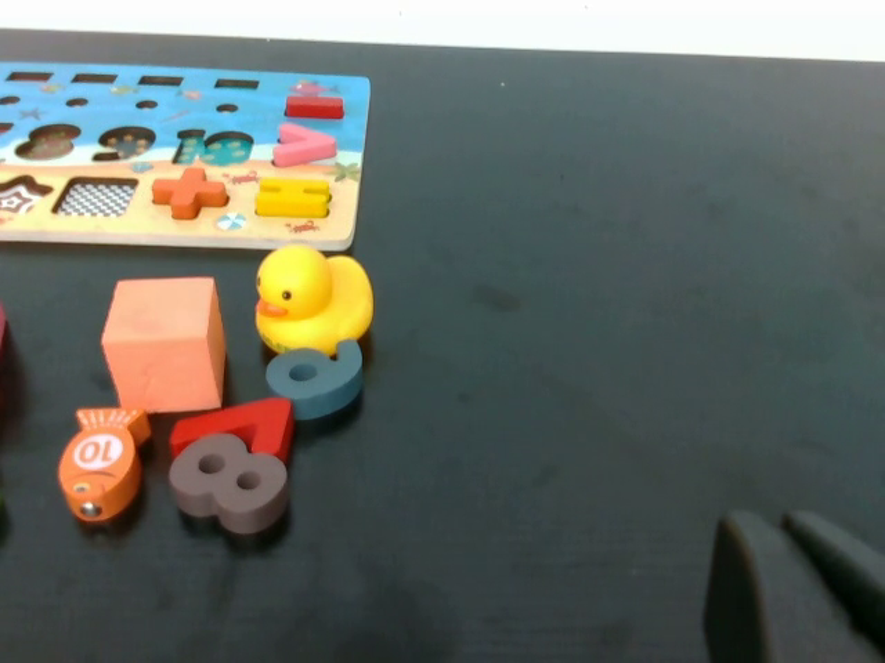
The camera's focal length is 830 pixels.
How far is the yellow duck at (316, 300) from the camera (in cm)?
31.6
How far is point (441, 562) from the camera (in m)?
0.253
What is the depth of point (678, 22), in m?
0.530
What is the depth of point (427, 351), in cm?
31.9
